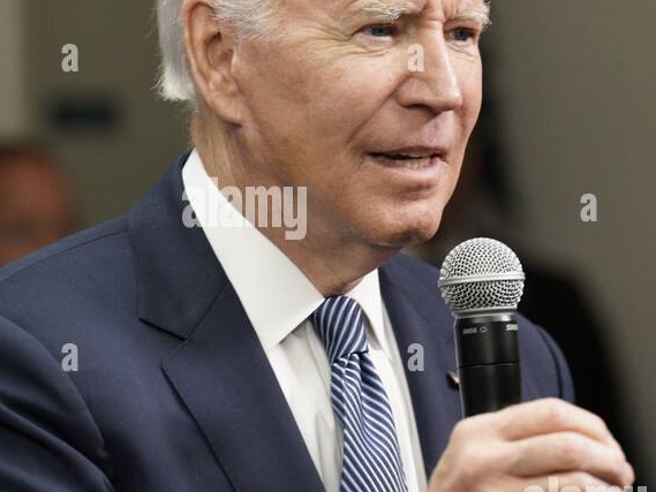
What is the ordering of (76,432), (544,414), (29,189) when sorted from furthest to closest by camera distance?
(29,189) > (76,432) > (544,414)

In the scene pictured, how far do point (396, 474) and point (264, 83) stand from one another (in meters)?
0.49

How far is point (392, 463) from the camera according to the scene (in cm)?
187

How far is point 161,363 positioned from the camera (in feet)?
6.02

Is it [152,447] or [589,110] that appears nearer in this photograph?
[152,447]

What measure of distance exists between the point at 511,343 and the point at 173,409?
0.42m

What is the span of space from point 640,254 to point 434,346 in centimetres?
92

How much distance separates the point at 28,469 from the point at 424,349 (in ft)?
1.83

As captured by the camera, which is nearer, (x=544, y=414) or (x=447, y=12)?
(x=544, y=414)

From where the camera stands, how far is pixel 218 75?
6.64 ft

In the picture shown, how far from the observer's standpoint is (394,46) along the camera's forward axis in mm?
1916

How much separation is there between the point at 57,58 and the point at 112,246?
104 centimetres

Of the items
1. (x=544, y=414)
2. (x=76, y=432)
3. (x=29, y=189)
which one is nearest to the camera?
(x=544, y=414)

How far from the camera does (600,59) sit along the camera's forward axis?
9.82 feet

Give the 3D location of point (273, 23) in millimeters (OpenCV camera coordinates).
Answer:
(-66, -269, 1958)

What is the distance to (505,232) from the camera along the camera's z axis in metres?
2.85

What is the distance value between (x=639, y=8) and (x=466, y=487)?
1715 millimetres

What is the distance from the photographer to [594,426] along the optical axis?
4.73 ft

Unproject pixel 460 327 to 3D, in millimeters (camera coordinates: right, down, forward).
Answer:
(130, 81, 1601)

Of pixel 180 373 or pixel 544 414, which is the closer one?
pixel 544 414

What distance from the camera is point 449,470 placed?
1487 millimetres

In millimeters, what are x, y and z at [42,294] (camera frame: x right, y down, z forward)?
(-330, 56, 1851)

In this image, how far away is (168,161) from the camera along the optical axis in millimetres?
2833
